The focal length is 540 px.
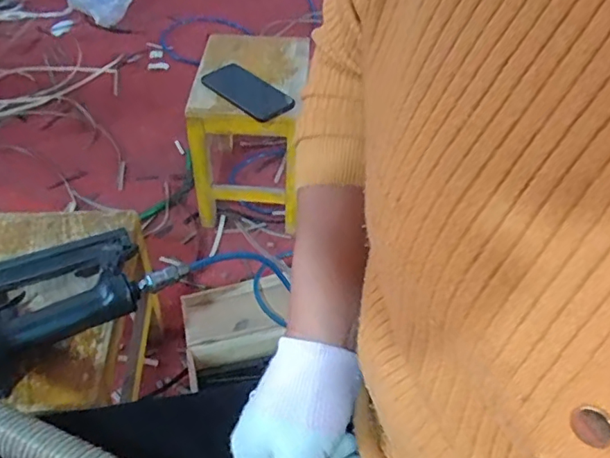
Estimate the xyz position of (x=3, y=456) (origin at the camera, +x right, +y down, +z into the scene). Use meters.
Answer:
(-0.188, 0.142, 0.332)

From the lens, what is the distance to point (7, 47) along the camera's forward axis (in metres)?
1.466

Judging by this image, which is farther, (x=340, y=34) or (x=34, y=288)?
(x=34, y=288)

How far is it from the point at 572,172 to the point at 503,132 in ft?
0.075

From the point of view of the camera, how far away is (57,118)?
4.095 feet

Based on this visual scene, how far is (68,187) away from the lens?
1.094 meters

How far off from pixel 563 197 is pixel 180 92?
4.299 feet

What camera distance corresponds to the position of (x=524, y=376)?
170 mm

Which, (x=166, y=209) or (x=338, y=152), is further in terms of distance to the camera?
(x=166, y=209)

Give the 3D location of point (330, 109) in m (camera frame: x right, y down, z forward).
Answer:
(0.018, -0.083, 0.376)

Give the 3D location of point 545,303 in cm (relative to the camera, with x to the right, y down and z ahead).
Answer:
(7.3, 2.2, 16.4)

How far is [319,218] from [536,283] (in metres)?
0.207

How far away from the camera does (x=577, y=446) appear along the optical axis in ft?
0.536

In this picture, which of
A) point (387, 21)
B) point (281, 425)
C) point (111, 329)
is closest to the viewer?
point (387, 21)

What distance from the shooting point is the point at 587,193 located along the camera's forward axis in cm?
15.7

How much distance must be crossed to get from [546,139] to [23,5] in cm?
187.5

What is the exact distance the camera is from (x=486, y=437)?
216 millimetres

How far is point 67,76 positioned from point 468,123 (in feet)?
4.656

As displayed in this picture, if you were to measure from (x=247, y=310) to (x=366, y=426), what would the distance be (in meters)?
0.542

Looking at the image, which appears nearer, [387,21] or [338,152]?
[387,21]

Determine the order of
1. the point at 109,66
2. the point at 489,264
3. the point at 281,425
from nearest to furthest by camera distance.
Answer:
1. the point at 489,264
2. the point at 281,425
3. the point at 109,66

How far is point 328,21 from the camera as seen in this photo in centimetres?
37.0

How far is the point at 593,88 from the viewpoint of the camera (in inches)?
5.95
